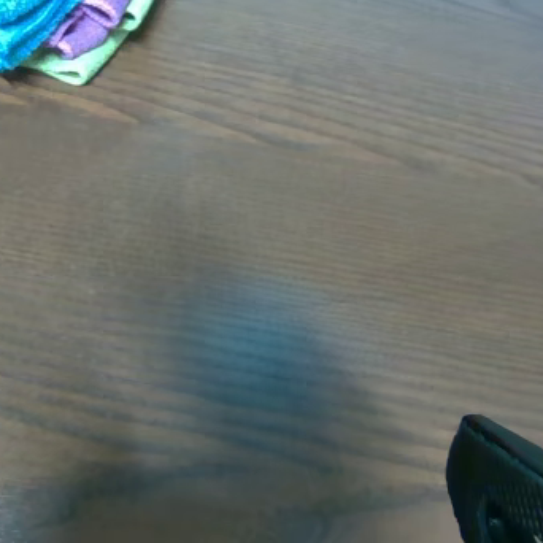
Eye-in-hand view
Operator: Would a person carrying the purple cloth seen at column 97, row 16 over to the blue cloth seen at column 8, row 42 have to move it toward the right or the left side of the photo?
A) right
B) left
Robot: B
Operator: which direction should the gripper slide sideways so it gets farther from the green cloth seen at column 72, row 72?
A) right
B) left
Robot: A
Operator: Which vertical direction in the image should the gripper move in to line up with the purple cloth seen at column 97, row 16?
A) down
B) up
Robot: B
